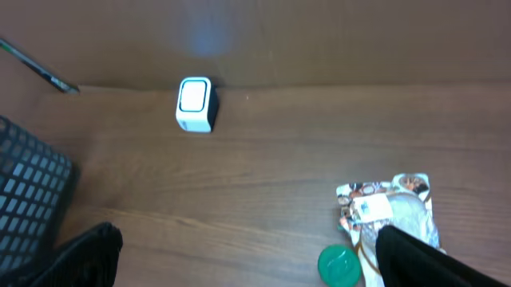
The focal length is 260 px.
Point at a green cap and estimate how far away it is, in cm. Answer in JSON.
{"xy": [339, 268], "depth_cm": 40.4}
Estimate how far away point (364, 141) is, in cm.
57.8
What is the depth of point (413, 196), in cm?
41.5
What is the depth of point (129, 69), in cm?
78.3
